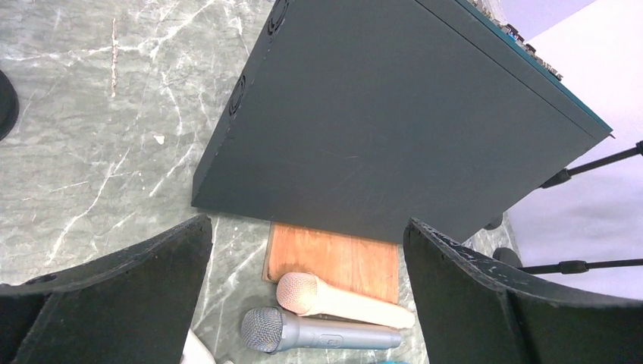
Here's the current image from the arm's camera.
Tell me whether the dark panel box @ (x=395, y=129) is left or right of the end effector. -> From the hand's current position, the dark panel box @ (x=395, y=129) is to the right.
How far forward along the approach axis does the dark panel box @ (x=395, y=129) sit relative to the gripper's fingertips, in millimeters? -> Looking down the gripper's axis, the fingertips are behind the dark panel box @ (x=395, y=129) by 168mm.
